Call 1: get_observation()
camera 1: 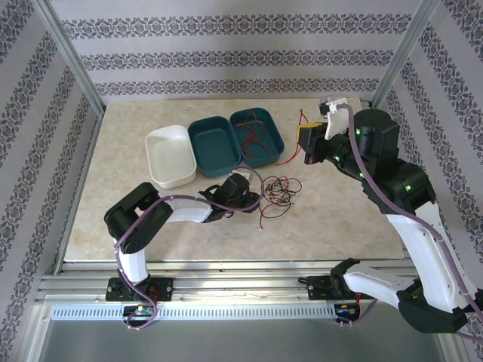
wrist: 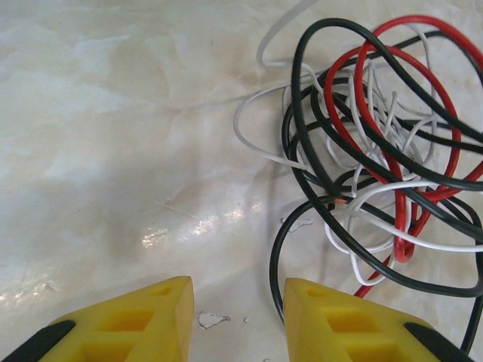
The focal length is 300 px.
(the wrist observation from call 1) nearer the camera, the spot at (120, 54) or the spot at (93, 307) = spot at (93, 307)
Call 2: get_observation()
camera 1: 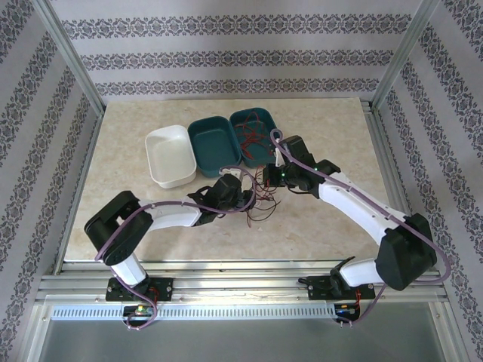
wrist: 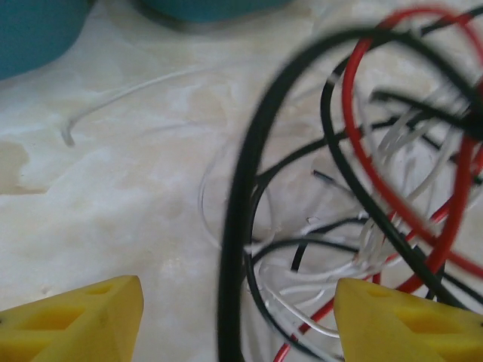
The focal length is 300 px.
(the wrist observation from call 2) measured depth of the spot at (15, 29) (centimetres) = 10
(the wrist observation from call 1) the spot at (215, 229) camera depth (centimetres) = 12
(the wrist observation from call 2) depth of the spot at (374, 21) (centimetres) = 24
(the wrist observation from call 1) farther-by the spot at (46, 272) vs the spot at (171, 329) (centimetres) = 2
